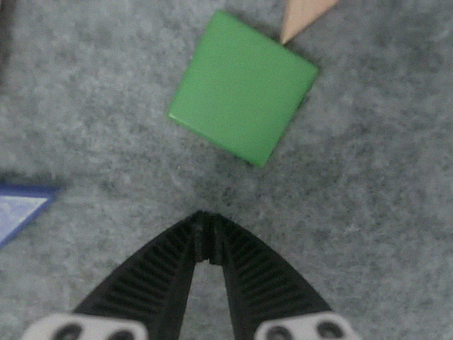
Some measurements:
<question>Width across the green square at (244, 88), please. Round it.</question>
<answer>3 cm</answer>
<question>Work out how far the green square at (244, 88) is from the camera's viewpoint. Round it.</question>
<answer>10 cm</answer>
